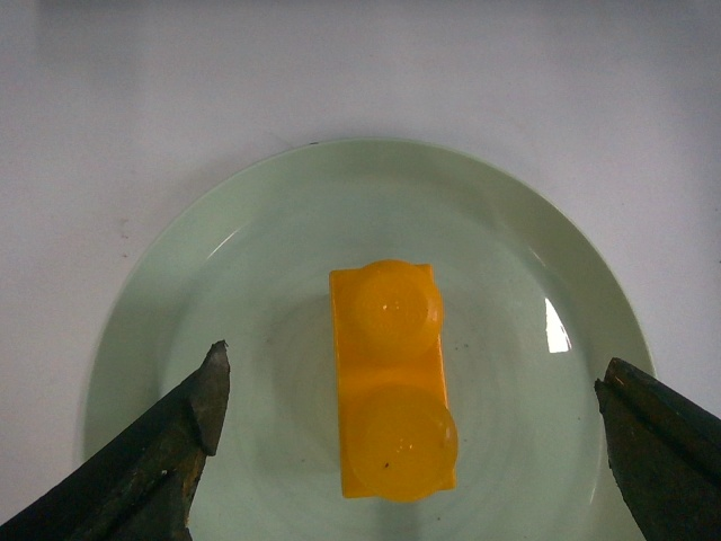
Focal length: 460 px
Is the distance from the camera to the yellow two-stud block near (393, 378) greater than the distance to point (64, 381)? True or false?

false

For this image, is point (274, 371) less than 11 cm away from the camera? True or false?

false

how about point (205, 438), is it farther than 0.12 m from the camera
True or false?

false

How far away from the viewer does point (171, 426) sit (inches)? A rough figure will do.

about 3 in

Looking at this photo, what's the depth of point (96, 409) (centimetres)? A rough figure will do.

about 14 cm

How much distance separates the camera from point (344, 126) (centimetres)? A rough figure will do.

about 18 cm

